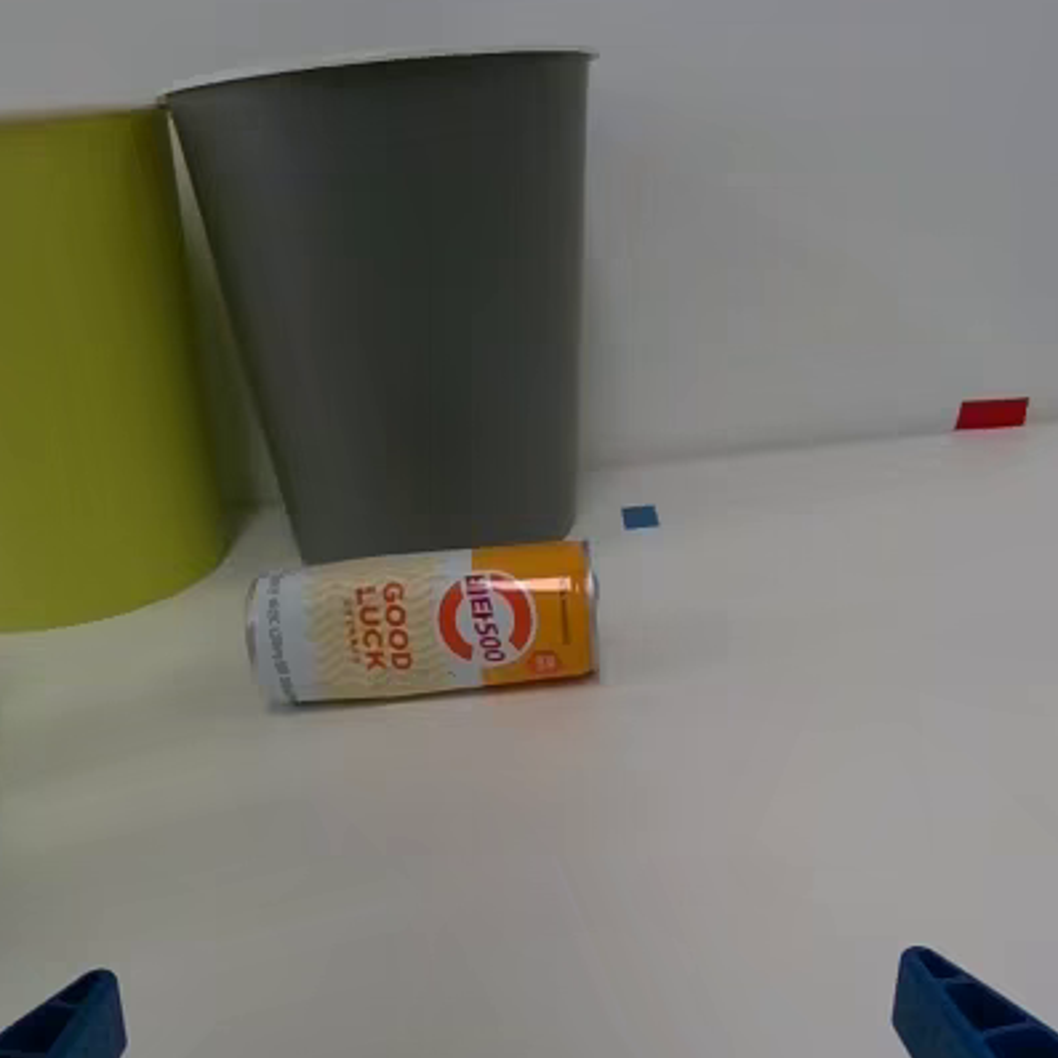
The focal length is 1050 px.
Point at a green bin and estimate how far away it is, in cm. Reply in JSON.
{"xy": [33, 366], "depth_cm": 47.0}
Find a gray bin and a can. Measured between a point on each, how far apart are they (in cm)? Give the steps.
Gray bin: pixel (393, 283), depth ~ 45.7 cm
Can: pixel (419, 622), depth ~ 39.2 cm
Difference across the image ~ 15.4 cm
Depth difference = 45.7 - 39.2 = 6.5 cm
Distance = sqrt(difference across the image**2 + depth difference**2) = sqrt(15.4**2 + 6.5**2) = 16.7 cm
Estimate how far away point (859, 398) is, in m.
0.659
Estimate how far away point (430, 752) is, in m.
0.378
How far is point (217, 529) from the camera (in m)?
0.586
